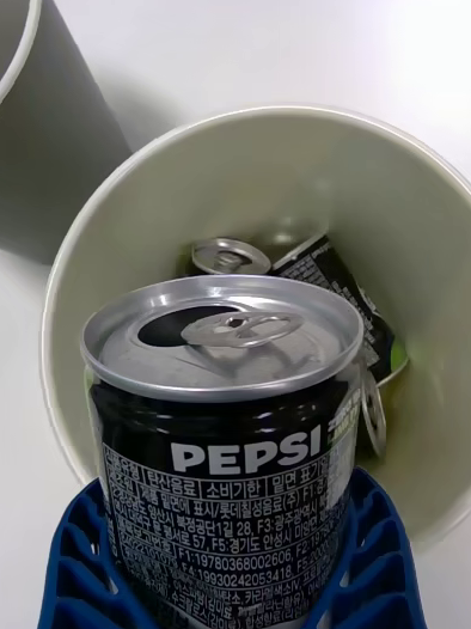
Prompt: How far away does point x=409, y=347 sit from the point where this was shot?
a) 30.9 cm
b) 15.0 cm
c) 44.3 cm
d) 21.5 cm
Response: a) 30.9 cm

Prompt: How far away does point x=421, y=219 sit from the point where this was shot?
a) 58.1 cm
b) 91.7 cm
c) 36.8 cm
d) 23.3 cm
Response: d) 23.3 cm

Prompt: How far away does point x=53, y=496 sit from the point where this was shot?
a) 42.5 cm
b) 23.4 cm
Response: a) 42.5 cm

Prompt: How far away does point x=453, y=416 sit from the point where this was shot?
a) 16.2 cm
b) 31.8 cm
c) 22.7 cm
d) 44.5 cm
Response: c) 22.7 cm

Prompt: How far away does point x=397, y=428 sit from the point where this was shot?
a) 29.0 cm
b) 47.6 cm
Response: a) 29.0 cm

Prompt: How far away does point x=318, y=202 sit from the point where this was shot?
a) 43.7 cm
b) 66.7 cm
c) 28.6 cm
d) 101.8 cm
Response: c) 28.6 cm

